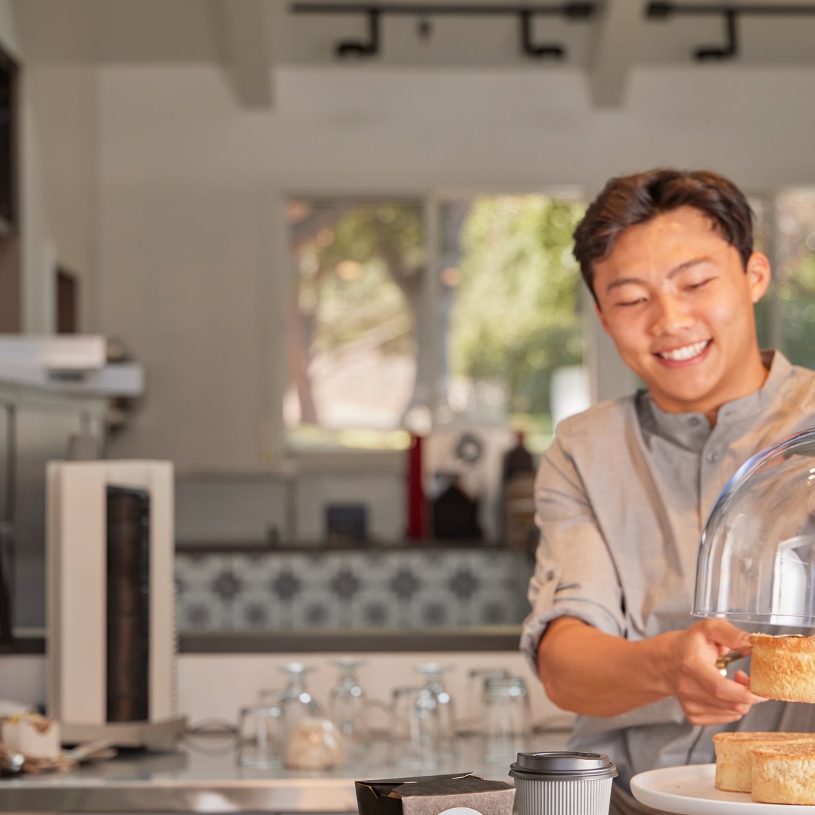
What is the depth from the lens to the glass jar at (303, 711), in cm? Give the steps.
Edges: (300, 662), (311, 770)
True span across the line of sight ≈ 17.9 cm
Span in pixels = √((311 - 300)² + (770 - 662)²) = 109 px
Focal length ≈ 1390 px
Depth = focal length × true span / span in pixels = 1390 × 17.9 / 109 = 228.3 cm
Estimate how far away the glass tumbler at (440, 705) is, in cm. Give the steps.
Edges: (429, 662), (451, 764)
True span across the line of sight ≈ 18.0 cm
Span in pixels = √((451 - 429)² + (764 - 662)²) = 104 px
Depth = focal length × true span / span in pixels = 1390 × 18.0 / 104 = 240.6 cm
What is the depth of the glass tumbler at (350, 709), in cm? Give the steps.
Edges: (350, 659), (346, 746)
True span across the line of sight ≈ 15.1 cm
Span in pixels = √((350 - 346)² + (746 - 659)²) = 87 px
Depth = focal length × true span / span in pixels = 1390 × 15.1 / 87 = 241.3 cm
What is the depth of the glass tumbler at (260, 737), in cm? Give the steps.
Edges: (261, 705), (261, 769)
True span across the line of sight ≈ 11.0 cm
Span in pixels = 769 - 705 = 64 px
Depth = focal length × true span / span in pixels = 1390 × 11.0 / 64 = 238.9 cm
